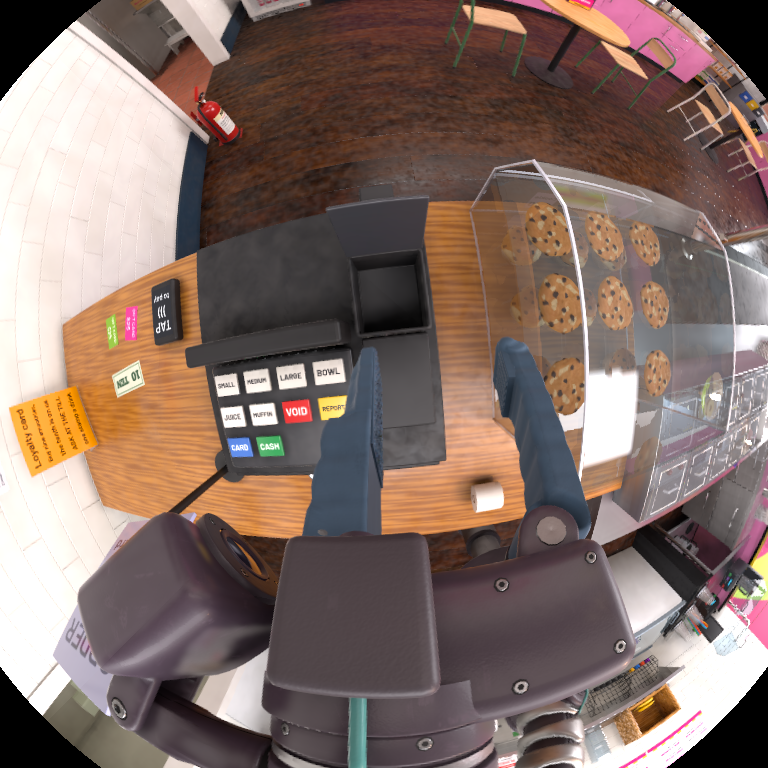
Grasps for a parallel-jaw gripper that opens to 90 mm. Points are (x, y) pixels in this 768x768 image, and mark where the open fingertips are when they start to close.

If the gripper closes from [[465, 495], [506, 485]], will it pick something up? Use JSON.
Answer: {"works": true}

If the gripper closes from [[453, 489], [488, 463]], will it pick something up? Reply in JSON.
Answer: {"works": false, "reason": "misses"}

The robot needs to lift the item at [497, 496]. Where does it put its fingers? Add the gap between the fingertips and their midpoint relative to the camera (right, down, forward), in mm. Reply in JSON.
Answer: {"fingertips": [[468, 501], [503, 485]], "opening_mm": 77, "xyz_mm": [203, 219, 520]}

